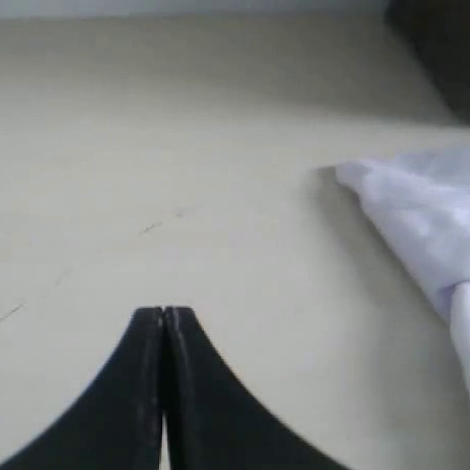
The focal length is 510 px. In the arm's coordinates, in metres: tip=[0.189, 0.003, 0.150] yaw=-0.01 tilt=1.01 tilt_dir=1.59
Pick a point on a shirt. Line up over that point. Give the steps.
Shirt: at (433, 219)
Going straight down, the gripper lands: below the picture
Error right in the picture ≈ 0.166 m
Error up in the picture ≈ 0.149 m
Picture right, in the arm's axes = (cos(yaw), sin(yaw)) = (cos(-0.01), sin(-0.01)) = (1.000, -0.010)
Picture up, in the arm's axes = (-sin(yaw), cos(yaw)) = (0.010, 1.000)
Move = error right * picture right + error up * picture up = 0.166 * (1.000, -0.010) + 0.149 * (0.010, 1.000) = (0.167, 0.147) m
Target = tip + move = (0.189, 0.003) + (0.167, 0.147) = (0.356, 0.150) m
Length of the move = sqrt(0.167^2 + 0.147^2) = 0.222 m
Lined up before moving (within 0.02 m)? 0.222 >= 0.02, so no
